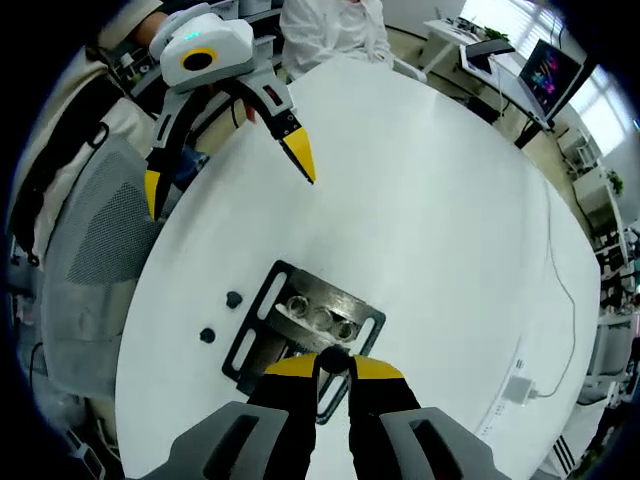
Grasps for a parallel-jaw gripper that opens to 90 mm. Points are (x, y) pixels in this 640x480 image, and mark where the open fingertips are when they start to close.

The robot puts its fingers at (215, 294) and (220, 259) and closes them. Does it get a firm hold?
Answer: No

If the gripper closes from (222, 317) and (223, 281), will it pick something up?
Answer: No

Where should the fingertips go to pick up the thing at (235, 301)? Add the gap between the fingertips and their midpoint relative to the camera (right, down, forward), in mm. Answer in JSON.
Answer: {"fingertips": [[234, 318], [235, 282]], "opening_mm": 41, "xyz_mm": [-107, 50, 216]}

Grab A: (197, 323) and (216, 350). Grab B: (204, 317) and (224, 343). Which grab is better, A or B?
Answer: A

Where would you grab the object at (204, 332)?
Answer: [[199, 342], [217, 327]]

